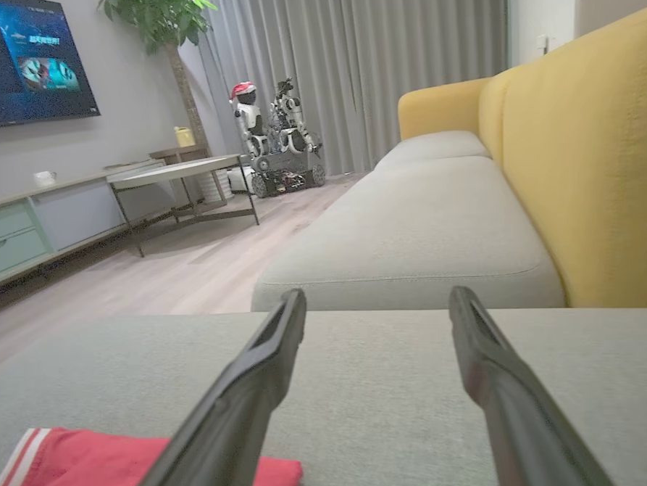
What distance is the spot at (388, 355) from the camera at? Estimated at 326 millimeters.
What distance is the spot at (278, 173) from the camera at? Estimated at 3507 millimeters.
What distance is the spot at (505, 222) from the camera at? Estimated at 674 millimeters.
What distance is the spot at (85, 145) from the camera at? Estimated at 2626 millimeters.
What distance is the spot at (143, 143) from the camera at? Estimated at 3049 millimeters.
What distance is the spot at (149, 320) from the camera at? Estimated at 561 millimeters.
